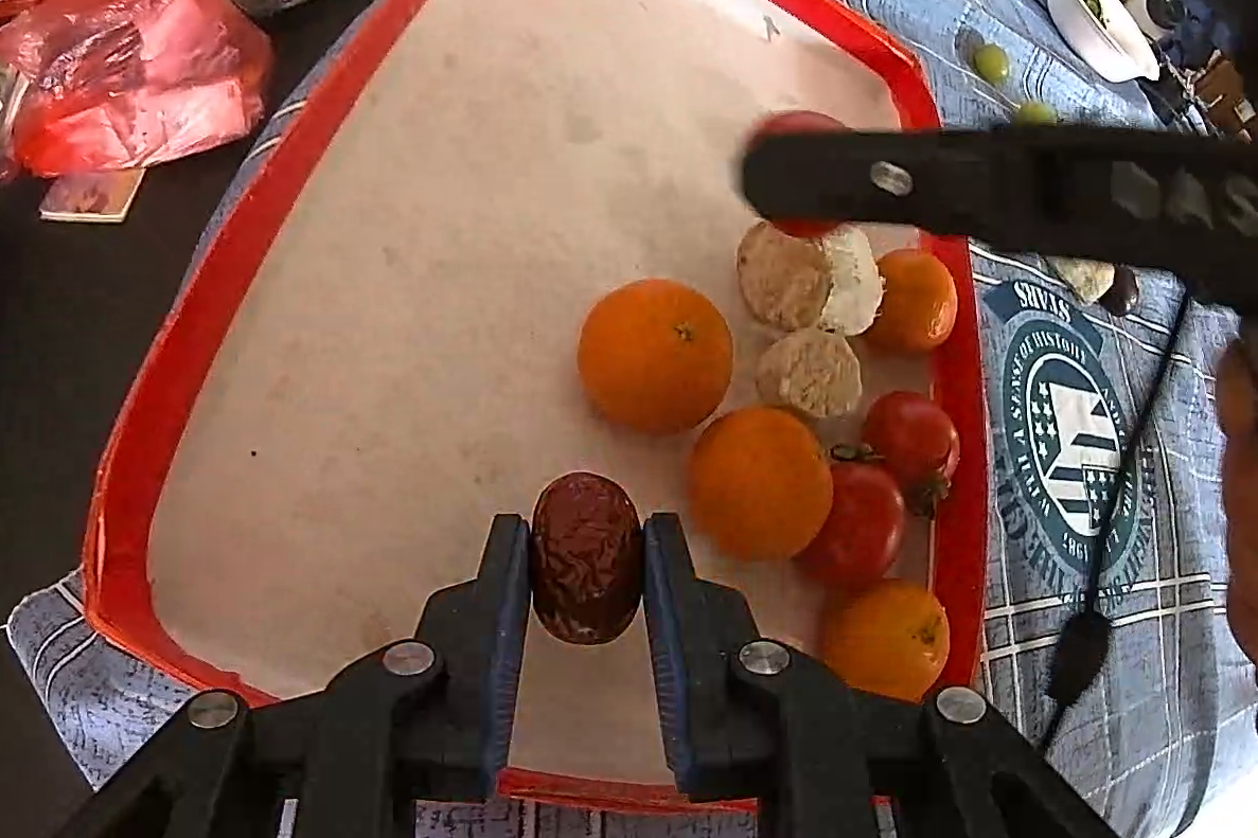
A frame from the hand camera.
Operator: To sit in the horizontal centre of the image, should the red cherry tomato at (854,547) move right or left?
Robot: left
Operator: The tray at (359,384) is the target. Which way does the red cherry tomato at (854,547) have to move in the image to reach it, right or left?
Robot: left
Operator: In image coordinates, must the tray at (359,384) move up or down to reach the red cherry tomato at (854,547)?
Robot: down
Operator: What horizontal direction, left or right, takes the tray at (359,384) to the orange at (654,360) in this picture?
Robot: right
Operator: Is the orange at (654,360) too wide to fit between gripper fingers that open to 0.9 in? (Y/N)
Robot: Y.
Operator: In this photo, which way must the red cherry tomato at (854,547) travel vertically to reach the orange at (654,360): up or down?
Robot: up
